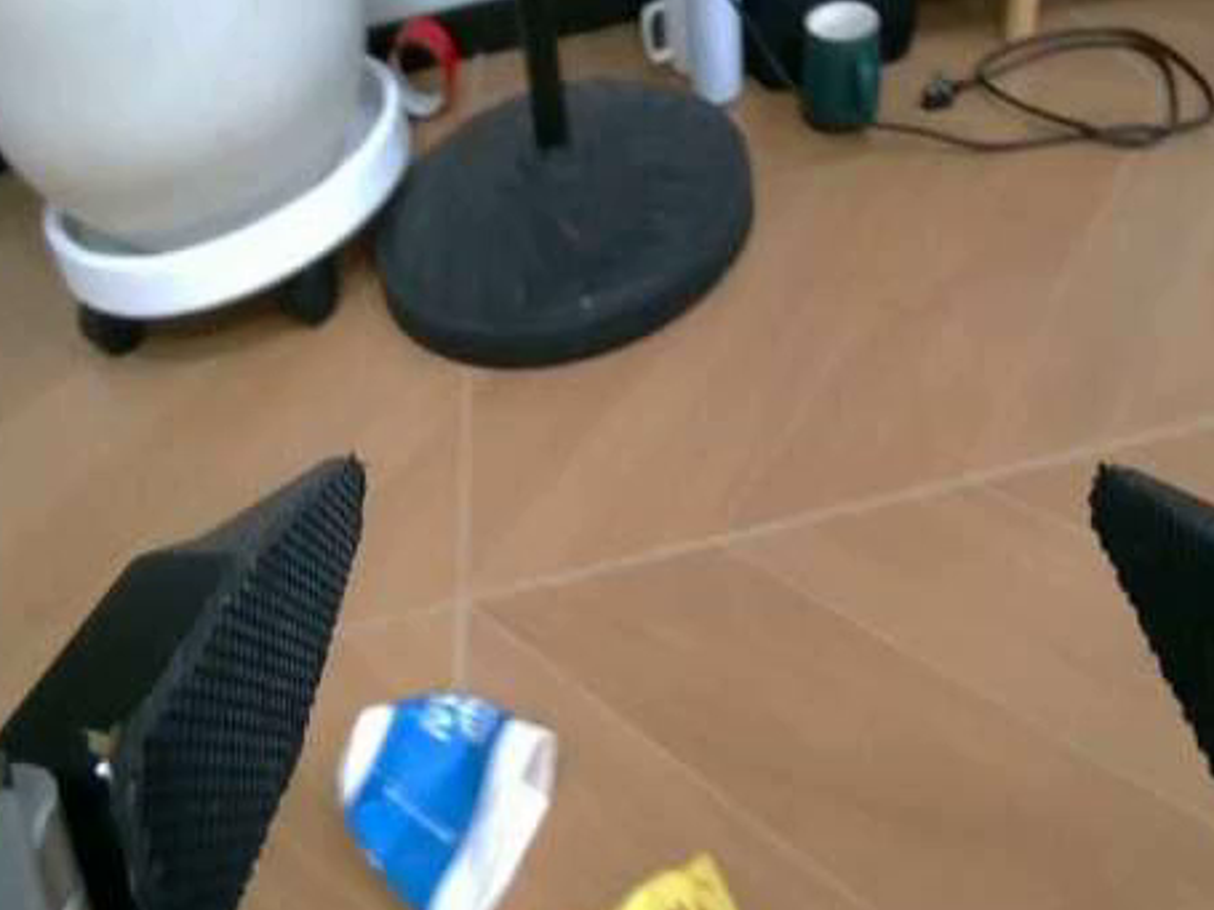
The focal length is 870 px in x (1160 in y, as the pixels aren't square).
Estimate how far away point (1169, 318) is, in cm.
72.7
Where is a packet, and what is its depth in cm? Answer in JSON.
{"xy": [438, 809], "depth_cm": 49.0}
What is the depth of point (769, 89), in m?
1.067
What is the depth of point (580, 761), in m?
0.543
